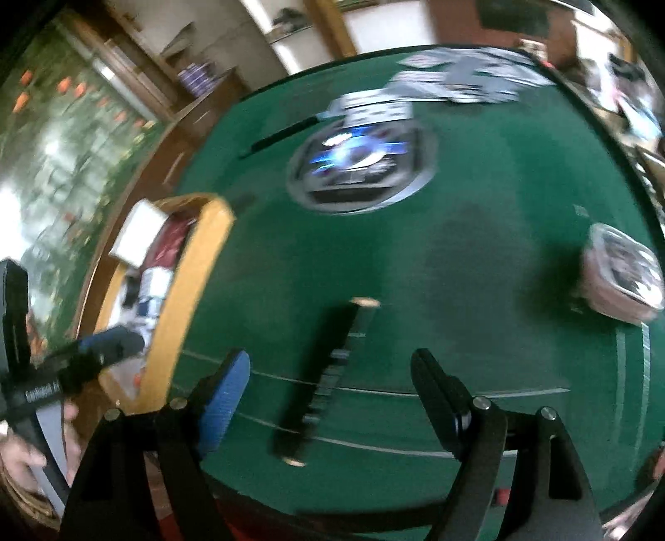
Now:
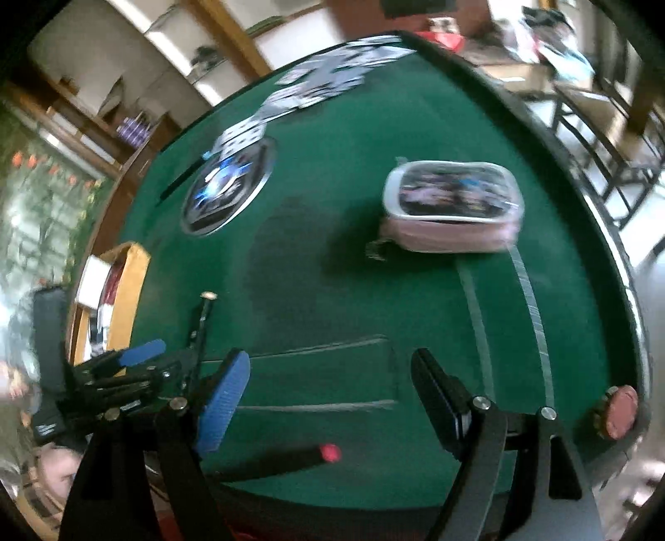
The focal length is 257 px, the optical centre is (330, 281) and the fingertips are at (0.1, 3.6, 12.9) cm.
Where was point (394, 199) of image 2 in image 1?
[603, 262]
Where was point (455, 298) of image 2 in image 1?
[613, 360]
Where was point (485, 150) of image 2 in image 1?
[632, 226]
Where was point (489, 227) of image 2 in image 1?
[648, 309]
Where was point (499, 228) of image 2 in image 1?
[651, 311]
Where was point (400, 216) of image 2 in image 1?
[608, 281]
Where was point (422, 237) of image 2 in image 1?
[612, 304]
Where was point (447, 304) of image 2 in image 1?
[609, 365]
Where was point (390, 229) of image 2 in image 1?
[591, 288]
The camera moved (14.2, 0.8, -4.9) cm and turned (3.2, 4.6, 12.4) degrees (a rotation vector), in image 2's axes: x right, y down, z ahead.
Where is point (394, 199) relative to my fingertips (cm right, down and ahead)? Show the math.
Same point in image 1: (603, 262)
Lens distortion: too large to triangulate
Estimated depth: about 17.2 cm
Right of the camera: about 4.6 cm
Down from the camera: about -5.8 cm
From the fingertips = (right, down, depth) - fingertips = (4.6, -5.8, 17.2) - (0.1, 3.6, 12.9) = (4.5, -9.4, 4.3) cm
Is that point where the fingertips would close? no
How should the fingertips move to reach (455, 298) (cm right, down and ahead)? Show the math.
Same point in image 1: (613, 360)
Lens distortion: too large to triangulate
Estimated depth: about 16.5 cm
Right of the camera: about 8.8 cm
Down from the camera: about 1.2 cm
From the fingertips = (right, down, depth) - fingertips = (8.8, 1.2, 16.5) - (0.1, 3.6, 12.9) = (8.7, -2.4, 3.6) cm
Is that point where the fingertips would close? no
